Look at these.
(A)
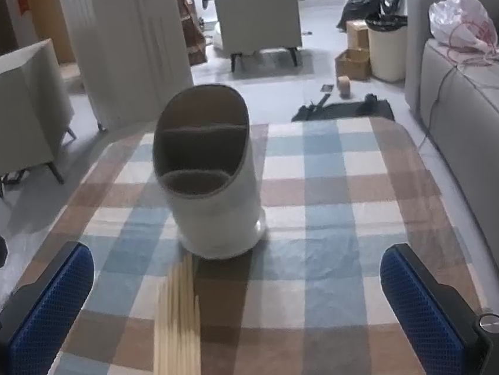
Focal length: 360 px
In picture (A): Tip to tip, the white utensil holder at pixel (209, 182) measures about 8 inches.
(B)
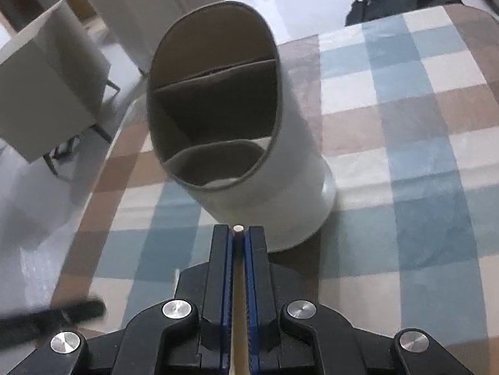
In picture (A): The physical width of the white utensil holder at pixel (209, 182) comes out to 4 inches.
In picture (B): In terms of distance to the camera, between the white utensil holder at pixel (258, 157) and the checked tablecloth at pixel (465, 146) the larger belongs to the checked tablecloth.
